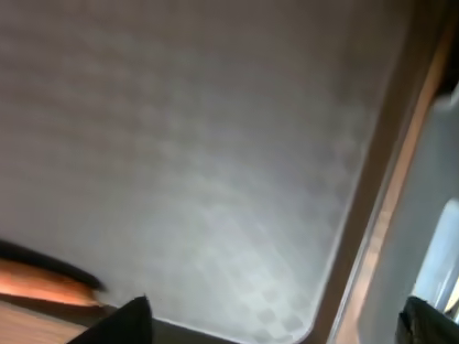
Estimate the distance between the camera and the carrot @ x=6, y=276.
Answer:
roughly 9.4in
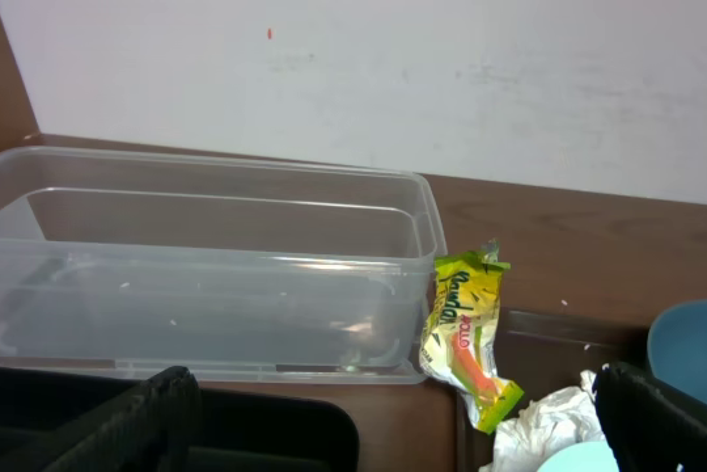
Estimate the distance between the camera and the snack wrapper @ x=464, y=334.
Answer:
roughly 10.5in
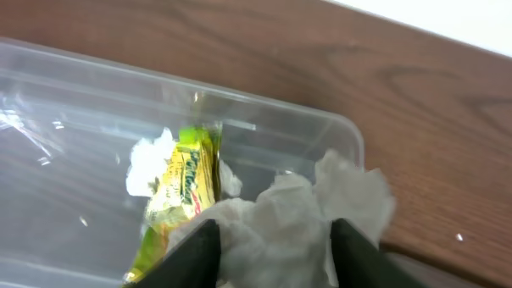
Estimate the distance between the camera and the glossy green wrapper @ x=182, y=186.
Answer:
roughly 7.5in
